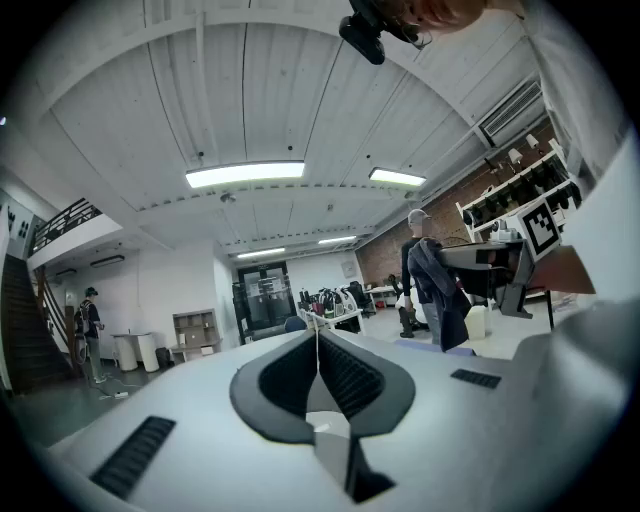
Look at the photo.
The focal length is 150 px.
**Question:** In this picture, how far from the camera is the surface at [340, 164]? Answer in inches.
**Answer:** 81.9 in

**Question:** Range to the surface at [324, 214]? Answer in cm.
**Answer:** 358.6 cm

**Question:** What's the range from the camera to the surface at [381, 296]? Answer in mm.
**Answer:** 5397 mm

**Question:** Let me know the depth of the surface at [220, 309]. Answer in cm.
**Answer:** 270.5 cm

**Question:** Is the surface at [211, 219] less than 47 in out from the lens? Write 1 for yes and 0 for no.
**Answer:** 0

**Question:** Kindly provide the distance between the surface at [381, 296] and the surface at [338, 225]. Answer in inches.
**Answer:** 127.4 in

